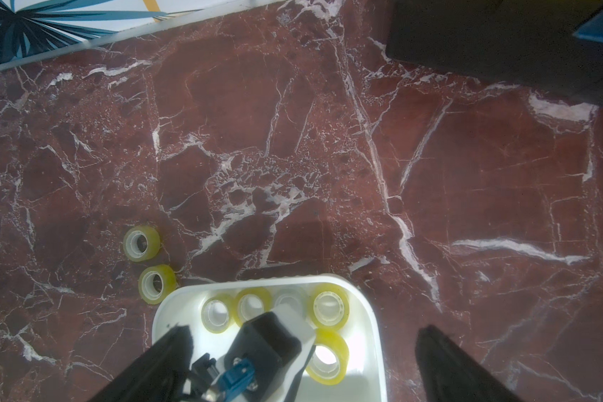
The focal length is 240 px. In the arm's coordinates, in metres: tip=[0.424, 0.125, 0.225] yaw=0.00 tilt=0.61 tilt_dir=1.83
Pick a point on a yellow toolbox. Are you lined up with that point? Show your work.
Yellow toolbox: at (484, 37)
Spot straight below the gripper: (328, 275)
Offset right in the image ≈ 0.145 m
Offset up in the image ≈ 0.205 m
Image right, in the arm's axes = (cos(yaw), sin(yaw)) = (cos(0.00), sin(0.00)) = (1.000, 0.000)
Image up, in the arm's axes = (-sin(yaw), cos(yaw)) = (0.000, 1.000)
Move = offset right × image right + offset up × image up = 0.145 × (1.000, 0.000) + 0.205 × (0.000, 1.000) = (0.145, 0.205) m
Goal = tip + move = (0.424, 0.125) + (0.145, 0.205) = (0.569, 0.330) m
Distance to move = √(0.145² + 0.205²) = 0.251 m
Lined up (within 0.02 m)? 0.251 ≥ 0.02, so no
